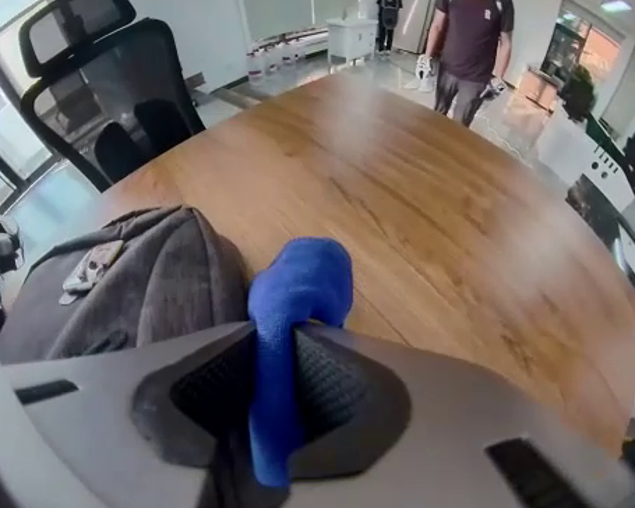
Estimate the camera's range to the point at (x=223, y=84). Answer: 235.7 cm.
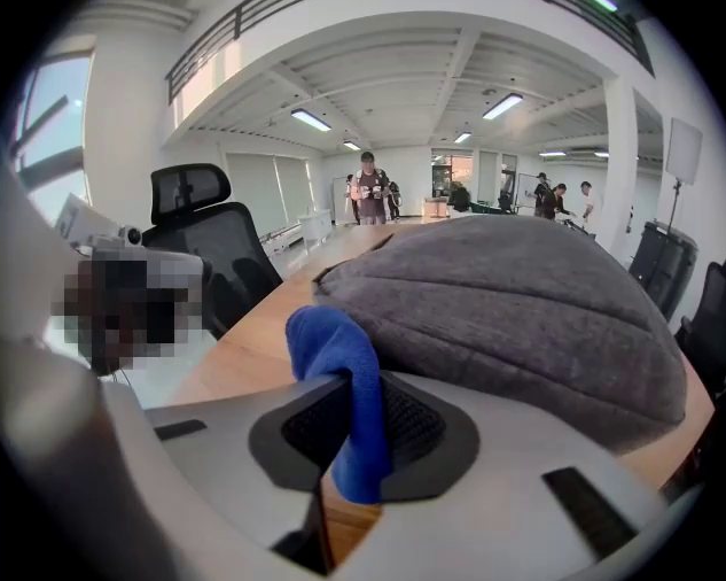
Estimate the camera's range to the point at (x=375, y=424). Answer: 9.0 cm.
